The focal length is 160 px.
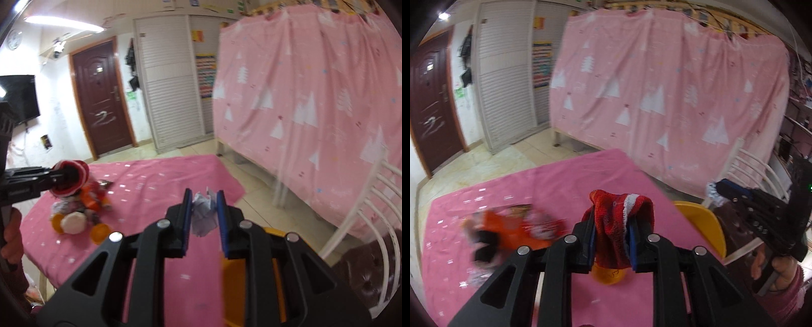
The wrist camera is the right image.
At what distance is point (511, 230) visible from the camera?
164mm

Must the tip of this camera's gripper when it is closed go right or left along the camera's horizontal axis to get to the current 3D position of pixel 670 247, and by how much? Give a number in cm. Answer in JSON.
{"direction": "right", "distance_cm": 2.9}

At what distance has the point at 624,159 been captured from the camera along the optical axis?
38.5cm

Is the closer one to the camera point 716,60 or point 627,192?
point 627,192

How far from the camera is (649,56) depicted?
2.809ft

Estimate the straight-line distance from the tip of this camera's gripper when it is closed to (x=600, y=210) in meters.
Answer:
0.035

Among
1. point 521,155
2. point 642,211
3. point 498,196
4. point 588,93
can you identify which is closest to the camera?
point 642,211

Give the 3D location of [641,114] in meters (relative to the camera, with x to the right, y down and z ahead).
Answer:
(0.216, -0.418, 1.072)

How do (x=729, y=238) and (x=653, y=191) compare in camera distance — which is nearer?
(x=653, y=191)

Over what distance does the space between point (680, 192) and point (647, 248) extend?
53.74 inches

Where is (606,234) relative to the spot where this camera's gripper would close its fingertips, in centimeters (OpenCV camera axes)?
(-0.3, 0.4, -4.2)

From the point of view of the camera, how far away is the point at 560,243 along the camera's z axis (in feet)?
0.229

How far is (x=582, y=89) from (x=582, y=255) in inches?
54.94

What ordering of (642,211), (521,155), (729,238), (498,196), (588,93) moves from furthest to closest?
(521,155) > (588,93) > (729,238) > (498,196) > (642,211)

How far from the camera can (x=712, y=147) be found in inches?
36.78

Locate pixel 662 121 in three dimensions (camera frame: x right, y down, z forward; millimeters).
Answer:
(350, -355, 1003)

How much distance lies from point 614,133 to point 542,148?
98.4 centimetres

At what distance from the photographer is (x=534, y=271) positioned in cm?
5.8

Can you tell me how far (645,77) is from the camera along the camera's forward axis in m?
0.949

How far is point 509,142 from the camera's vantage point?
169.2 centimetres

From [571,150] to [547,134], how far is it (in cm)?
58.4

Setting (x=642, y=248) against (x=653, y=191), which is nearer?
(x=642, y=248)

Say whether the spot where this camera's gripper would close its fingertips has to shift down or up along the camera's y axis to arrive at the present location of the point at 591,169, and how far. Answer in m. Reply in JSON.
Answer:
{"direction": "up", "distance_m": 0.040}

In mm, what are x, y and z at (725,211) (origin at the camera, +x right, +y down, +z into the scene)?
(558, 198, 588)

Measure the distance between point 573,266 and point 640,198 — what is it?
61 millimetres

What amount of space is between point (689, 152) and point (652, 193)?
2.780 ft

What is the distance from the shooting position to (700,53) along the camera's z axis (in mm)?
667
